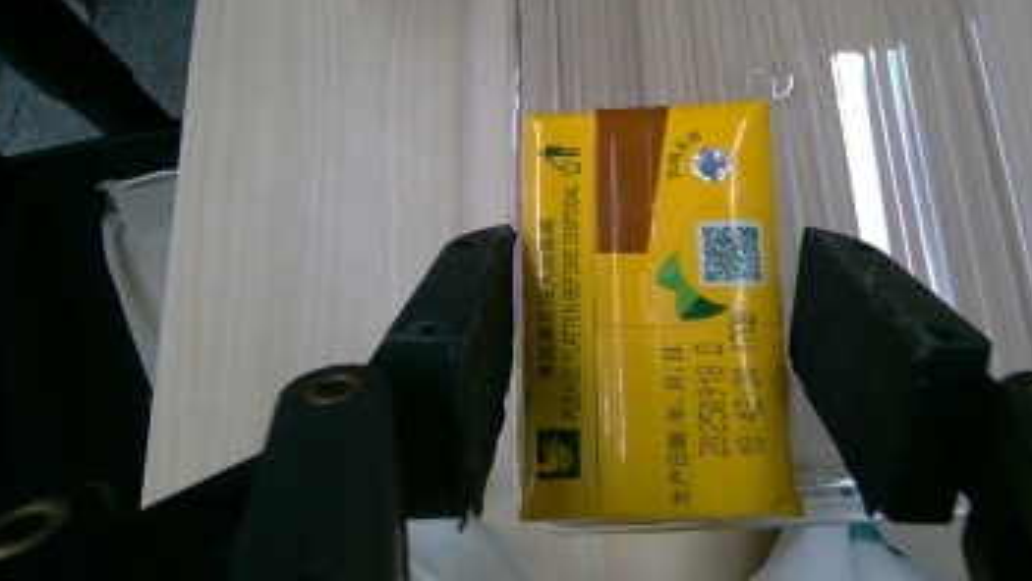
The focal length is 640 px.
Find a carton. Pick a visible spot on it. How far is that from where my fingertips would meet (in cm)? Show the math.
Where the fingertips would meet: pixel (642, 276), depth: about 11.2 cm
Carton: pixel (647, 317), depth: about 8.2 cm
Forward = object depth - fingertip depth = 8.2 - 11.2 = -3.0 cm
Right of the fingertips: about -0.2 cm
Down from the fingertips: about 0.3 cm
Total distance = sqrt(forward^2 + right^2 + down^2) = sqrt((-3.0)^2 + (-0.2)^2 + 0.3^2) = 3.0 cm
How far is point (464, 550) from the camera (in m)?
0.19
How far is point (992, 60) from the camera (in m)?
0.22
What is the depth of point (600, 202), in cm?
8.7
